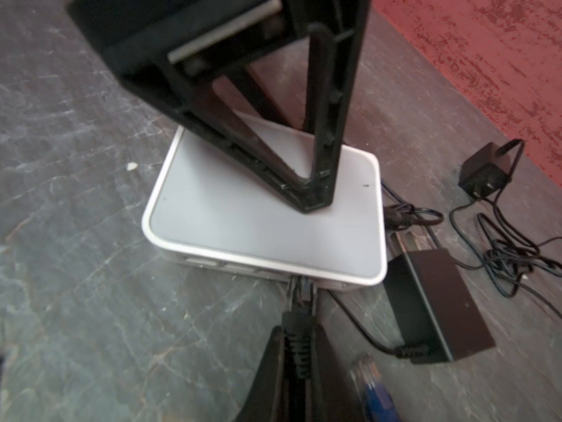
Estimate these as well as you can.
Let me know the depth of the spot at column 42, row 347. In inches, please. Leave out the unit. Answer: 3.2
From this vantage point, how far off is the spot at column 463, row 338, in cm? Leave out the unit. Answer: 10.8
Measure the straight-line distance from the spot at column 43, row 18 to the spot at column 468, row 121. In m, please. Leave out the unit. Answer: 0.480
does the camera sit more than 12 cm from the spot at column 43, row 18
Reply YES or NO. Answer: YES.
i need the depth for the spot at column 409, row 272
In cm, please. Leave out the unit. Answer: 12.0
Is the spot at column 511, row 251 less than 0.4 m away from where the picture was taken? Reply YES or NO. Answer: YES.
